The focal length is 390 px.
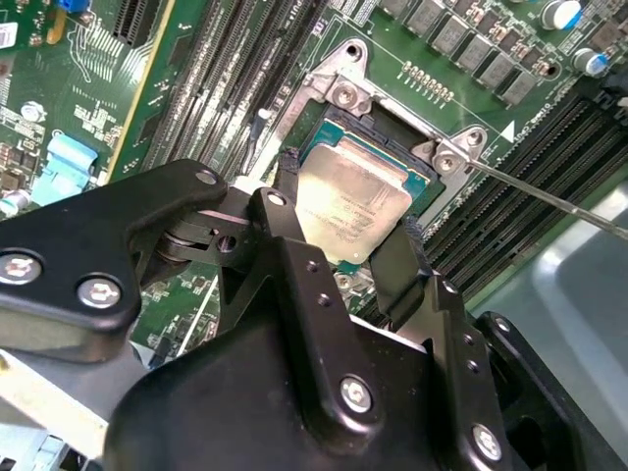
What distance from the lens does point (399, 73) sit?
0.136 metres

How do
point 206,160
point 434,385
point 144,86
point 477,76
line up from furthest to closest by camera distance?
point 206,160 → point 477,76 → point 144,86 → point 434,385

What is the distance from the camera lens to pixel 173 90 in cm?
13.9

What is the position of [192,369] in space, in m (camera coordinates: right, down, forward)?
(-0.018, 0.021, 0.059)

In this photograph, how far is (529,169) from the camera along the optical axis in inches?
5.99

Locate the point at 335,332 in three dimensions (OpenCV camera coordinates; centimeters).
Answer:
(0.4, 1.8, 7.1)

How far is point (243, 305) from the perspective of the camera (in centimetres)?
9.5

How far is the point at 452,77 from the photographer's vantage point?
0.136m

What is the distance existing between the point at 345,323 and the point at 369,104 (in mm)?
91

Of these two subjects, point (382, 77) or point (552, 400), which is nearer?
point (552, 400)

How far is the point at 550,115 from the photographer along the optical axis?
142 millimetres

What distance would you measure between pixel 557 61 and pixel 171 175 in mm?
132

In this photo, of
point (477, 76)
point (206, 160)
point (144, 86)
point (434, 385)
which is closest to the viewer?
point (434, 385)

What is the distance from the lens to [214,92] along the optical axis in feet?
0.461

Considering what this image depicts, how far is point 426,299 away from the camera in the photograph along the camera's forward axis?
0.117 m

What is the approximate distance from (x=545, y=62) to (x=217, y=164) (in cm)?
12.4

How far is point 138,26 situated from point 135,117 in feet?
0.102

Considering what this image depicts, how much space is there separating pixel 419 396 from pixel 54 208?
7.9 cm

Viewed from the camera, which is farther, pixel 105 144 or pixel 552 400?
pixel 105 144

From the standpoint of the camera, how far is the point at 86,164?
0.506 ft

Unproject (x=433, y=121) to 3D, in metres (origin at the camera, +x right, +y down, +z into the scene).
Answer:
(0.045, -0.042, 0.144)

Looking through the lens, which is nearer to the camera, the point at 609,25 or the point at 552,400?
the point at 552,400
